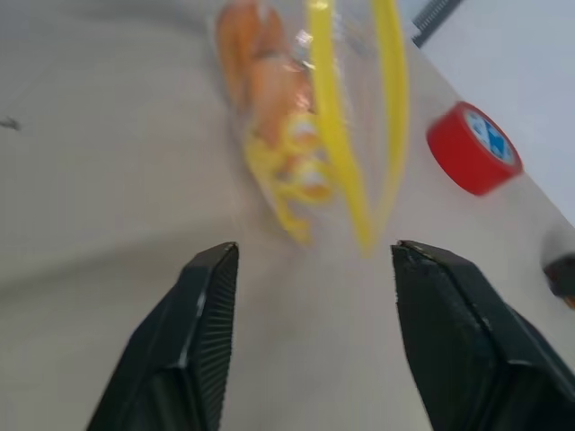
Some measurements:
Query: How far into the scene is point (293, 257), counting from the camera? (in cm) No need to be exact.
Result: 21 centimetres
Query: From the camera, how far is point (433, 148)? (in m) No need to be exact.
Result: 0.41 metres
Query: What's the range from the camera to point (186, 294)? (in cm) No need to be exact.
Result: 7 centimetres
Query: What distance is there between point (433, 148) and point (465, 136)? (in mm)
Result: 37 millimetres
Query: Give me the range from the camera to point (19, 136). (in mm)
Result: 175 millimetres
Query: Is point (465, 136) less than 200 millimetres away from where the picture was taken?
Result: no
